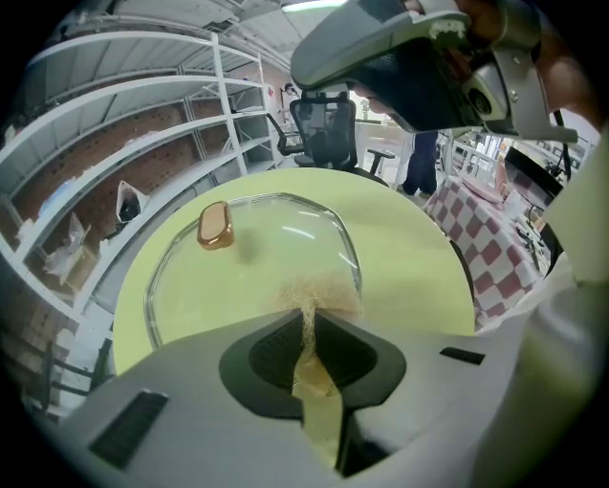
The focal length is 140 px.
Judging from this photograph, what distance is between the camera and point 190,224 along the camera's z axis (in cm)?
23.7

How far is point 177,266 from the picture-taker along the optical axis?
18.8 cm

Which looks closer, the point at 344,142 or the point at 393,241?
the point at 393,241

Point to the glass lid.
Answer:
(258, 257)

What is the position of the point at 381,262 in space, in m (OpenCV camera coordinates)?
(0.097, 0.024, 0.168)

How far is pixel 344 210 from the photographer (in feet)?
0.81

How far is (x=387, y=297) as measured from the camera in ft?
0.46

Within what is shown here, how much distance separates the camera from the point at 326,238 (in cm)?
20.1

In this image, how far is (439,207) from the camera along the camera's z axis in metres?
0.61

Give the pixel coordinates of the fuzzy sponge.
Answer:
(320, 289)

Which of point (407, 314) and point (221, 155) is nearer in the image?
point (407, 314)

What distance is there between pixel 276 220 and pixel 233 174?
2.46 meters

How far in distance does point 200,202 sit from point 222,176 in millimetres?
2170

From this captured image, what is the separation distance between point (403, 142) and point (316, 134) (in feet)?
3.43

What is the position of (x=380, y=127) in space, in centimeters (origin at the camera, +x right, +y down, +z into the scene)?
(77.5, -117.7, 112.2)

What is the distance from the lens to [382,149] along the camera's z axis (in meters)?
1.29

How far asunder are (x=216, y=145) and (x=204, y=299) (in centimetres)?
256.4

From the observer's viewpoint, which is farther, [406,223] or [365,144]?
[365,144]

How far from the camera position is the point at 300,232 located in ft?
0.70
